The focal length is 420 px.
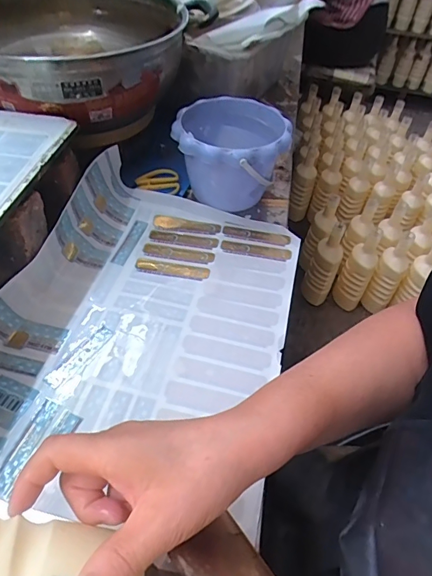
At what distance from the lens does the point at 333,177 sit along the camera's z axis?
4.669 feet

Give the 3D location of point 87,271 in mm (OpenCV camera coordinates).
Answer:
(-159, -20, 516)

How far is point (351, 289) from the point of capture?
1195 mm

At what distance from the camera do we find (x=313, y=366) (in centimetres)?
30.3

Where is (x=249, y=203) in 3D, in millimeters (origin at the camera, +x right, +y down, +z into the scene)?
(47, -121, 596)

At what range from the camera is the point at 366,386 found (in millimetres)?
301

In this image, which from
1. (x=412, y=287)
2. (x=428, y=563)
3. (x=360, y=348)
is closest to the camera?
(x=428, y=563)

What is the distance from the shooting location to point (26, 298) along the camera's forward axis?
17.81 inches

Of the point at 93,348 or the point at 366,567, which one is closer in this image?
the point at 366,567

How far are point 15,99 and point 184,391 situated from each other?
387 mm

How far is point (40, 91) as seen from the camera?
47.3 centimetres

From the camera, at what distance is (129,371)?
42.2cm

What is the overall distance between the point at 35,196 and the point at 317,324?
3.020 feet

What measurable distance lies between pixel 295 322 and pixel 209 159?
0.741 metres

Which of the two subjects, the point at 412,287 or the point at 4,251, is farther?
the point at 412,287

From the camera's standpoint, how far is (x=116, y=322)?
0.464 metres

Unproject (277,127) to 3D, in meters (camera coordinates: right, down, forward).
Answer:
(0.087, -0.225, 0.585)

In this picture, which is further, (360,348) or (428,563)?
(360,348)

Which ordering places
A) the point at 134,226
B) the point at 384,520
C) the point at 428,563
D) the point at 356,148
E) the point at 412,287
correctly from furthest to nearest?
the point at 356,148 → the point at 412,287 → the point at 134,226 → the point at 384,520 → the point at 428,563

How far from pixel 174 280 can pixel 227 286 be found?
2.58 inches

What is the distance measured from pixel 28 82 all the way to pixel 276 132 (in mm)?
319

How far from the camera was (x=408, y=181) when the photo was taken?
4.957 feet

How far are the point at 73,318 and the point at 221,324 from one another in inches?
6.55
